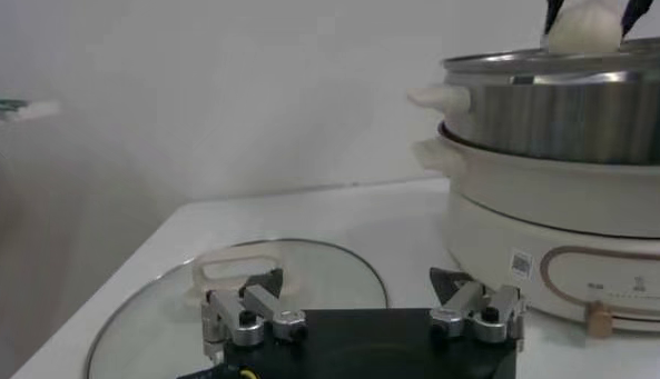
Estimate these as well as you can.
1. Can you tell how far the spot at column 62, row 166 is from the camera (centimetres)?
67.6 centimetres.
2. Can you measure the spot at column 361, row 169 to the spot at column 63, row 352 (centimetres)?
49.5 centimetres.
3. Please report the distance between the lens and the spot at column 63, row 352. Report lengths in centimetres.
34.5 centimetres.
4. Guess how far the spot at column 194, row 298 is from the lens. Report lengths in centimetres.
35.6 centimetres.
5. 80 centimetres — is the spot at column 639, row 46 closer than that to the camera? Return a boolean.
True
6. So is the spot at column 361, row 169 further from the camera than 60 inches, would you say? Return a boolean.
False
